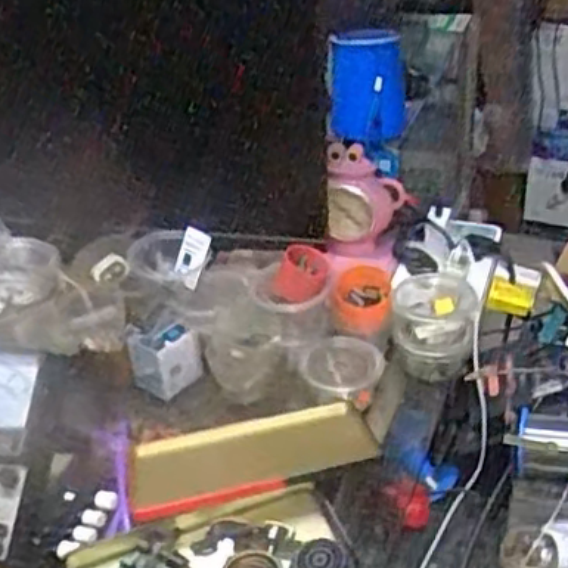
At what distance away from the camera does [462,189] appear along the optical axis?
2857 millimetres

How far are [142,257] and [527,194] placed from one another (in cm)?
200.5

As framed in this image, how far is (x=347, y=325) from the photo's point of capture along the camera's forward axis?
2.857ft

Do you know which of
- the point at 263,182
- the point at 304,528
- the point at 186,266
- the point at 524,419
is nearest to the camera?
the point at 304,528

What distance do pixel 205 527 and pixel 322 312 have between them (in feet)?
0.858

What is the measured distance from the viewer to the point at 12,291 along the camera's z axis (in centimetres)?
90.2

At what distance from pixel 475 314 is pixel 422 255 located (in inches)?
5.26

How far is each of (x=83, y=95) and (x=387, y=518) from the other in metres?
0.558

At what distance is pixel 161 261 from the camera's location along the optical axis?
919 millimetres

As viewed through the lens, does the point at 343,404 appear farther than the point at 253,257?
No

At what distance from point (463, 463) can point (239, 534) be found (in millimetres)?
303

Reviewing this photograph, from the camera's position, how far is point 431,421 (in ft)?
2.934

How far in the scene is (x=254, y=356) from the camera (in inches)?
33.65

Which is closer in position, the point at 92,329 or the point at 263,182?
the point at 92,329

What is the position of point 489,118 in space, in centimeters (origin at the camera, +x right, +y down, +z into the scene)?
(49.2, -39.6, 211.6)

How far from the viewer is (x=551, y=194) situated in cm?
265.0

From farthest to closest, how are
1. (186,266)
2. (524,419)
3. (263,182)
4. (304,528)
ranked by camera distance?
(263,182), (186,266), (524,419), (304,528)

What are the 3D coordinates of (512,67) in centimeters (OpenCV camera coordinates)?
(48.5, -46.0, 187.4)

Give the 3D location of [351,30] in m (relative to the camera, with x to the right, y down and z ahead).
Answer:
(0.079, -0.294, 1.037)

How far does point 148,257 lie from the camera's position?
92.0cm

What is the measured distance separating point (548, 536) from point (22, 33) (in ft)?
2.334

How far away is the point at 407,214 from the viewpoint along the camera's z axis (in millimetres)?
1001

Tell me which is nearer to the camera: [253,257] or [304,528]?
[304,528]
